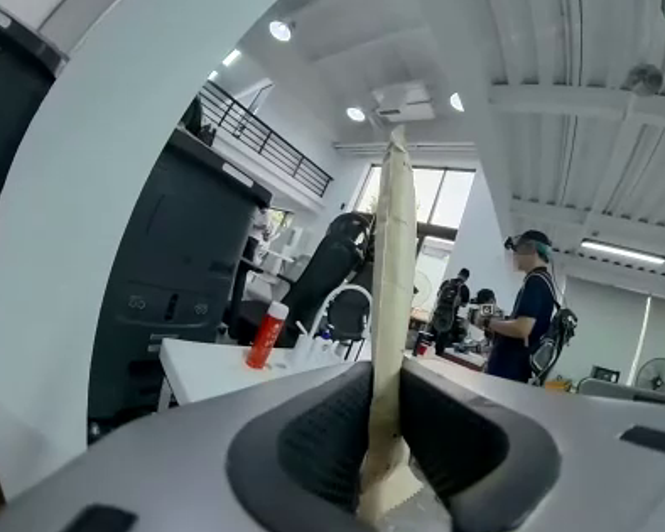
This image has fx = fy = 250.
Tell me which of point [600, 112] and point [441, 205] is more distant from the lens.
In this photo, of point [600, 112] and point [441, 205], the more distant one is point [441, 205].
Along the viewing direction, how far away is point [562, 173], in feet? Round it.
Point [562, 173] sits 6 ft from the camera.
Can you measure point [289, 237] to point [233, 404], in feet? Round it.
The estimated distance from point [233, 404] to point [289, 237] is 20 ft.
Point [289, 237] — depth, in feet? Round it.
Point [289, 237] is at a depth of 20 ft.
distance camera point [289, 17]
In feet, please. Round it.
The estimated depth of point [289, 17] from the camera is 13 ft.
Compared with point [606, 314], is point [233, 404] closer to the camera? Write 1 for yes and 0 for no.
1
Between point [606, 314] and point [562, 173], how far is it, in feet? Round it.
The estimated distance from point [606, 314] to point [562, 173] is 10 ft.
Can you estimate how far point [600, 112] is from point [289, 17], in feet? Round it.
A straight line from point [289, 17] to point [600, 112] would be 19 ft long.
